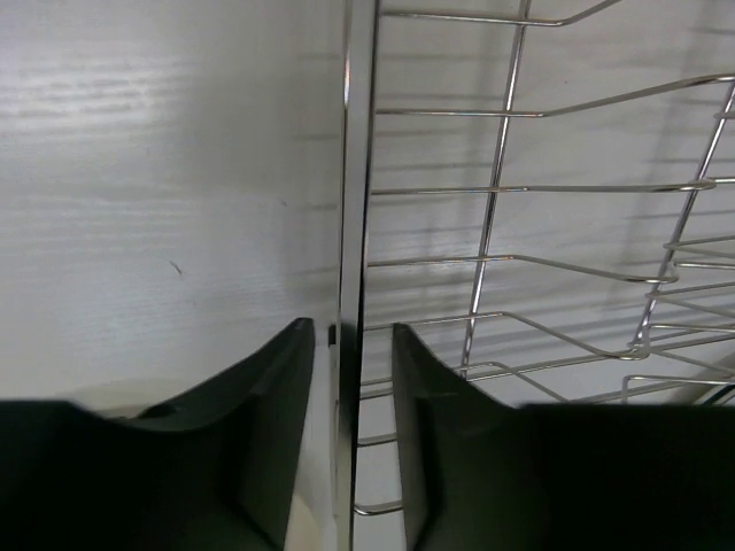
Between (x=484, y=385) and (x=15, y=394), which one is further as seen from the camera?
(x=484, y=385)

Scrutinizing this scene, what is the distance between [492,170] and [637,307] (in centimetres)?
14.9

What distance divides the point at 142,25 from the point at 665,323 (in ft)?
1.08

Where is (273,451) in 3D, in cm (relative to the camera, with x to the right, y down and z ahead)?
(-1.9, 3.6, 9.3)

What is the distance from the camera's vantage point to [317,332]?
0.22 m

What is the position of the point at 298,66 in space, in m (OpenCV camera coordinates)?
(-0.026, -0.079, 0.166)

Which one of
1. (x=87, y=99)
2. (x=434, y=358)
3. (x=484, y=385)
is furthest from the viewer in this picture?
(x=484, y=385)

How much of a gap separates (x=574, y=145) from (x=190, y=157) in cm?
17.3

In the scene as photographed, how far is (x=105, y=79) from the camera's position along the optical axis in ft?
0.50

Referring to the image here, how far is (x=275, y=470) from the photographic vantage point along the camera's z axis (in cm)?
9.3

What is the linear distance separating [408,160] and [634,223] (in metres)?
0.14

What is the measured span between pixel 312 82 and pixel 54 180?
3.96 inches

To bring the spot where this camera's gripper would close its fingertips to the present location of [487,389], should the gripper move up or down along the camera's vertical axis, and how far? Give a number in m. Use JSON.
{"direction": "down", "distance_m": 0.051}

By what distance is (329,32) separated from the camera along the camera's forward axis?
0.537 feet

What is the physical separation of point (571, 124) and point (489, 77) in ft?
0.16

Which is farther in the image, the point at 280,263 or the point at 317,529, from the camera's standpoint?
the point at 317,529

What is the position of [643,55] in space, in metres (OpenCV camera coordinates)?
(0.125, -0.102, 0.202)

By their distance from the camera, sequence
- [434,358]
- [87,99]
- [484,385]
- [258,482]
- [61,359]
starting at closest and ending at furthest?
1. [258,482]
2. [434,358]
3. [87,99]
4. [61,359]
5. [484,385]

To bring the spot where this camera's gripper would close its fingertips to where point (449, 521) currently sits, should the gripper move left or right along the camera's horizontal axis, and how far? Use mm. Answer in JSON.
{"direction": "right", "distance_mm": 16}

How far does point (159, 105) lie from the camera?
0.522 ft

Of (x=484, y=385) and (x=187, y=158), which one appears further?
(x=484, y=385)

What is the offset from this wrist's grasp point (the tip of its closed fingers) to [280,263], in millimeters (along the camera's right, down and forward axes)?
(-32, -24, 51)

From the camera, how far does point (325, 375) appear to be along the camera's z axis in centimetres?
23.6

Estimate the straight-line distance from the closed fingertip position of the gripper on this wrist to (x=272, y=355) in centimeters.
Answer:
4.3

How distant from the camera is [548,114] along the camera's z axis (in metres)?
0.20

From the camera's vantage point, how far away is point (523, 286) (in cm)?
24.6

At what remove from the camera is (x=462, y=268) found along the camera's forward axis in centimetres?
22.9
